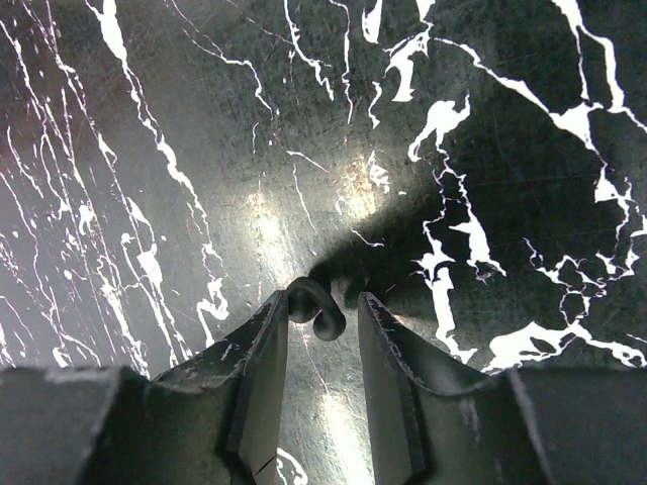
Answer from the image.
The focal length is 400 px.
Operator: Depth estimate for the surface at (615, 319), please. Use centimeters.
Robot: 11.6cm
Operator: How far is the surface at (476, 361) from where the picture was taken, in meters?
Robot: 0.141m
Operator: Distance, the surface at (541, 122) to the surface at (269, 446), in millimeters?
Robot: 109mm
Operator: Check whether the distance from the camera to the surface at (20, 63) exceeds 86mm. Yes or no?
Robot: yes
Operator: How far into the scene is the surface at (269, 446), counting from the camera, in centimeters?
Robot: 9.4cm
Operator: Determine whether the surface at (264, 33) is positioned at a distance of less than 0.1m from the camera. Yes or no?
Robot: no
